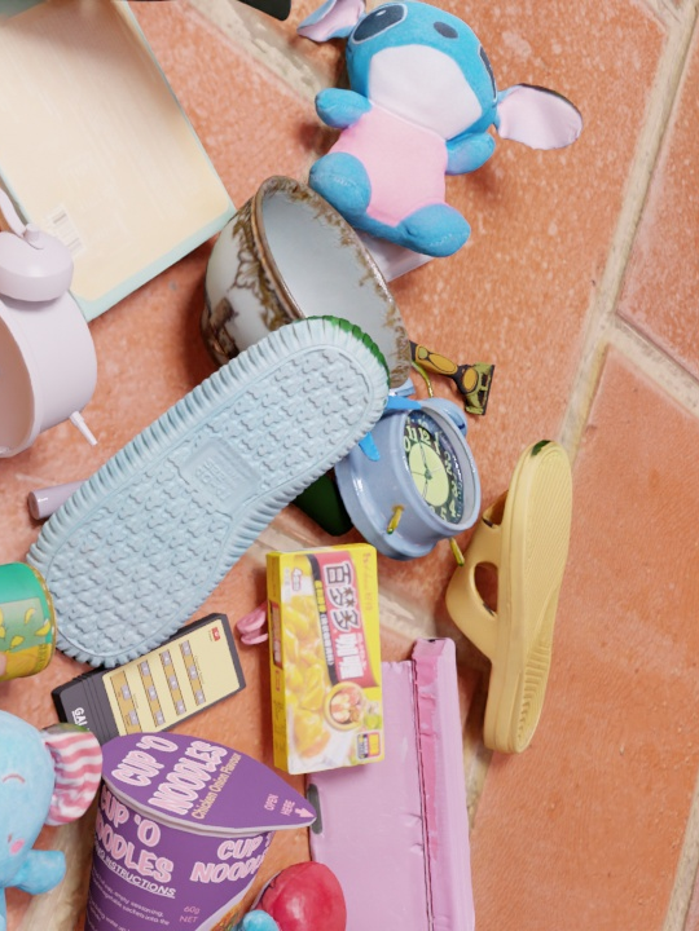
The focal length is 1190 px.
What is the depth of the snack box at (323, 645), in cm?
82.4
